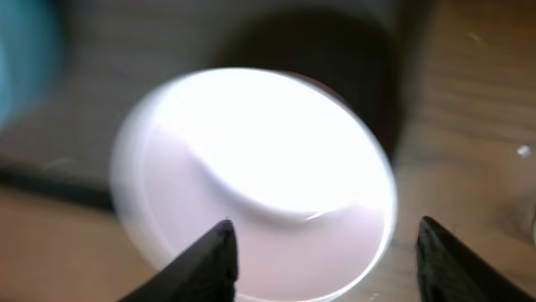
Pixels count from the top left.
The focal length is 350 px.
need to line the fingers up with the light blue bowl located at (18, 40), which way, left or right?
Left, no doubt.

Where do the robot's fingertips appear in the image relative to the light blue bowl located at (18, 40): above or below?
The robot's fingertips appear below the light blue bowl located at (18, 40) in the image.

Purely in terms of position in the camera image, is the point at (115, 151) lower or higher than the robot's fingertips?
The point at (115, 151) is higher in the camera image.

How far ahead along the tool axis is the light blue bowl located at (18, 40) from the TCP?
Still 10.2cm.

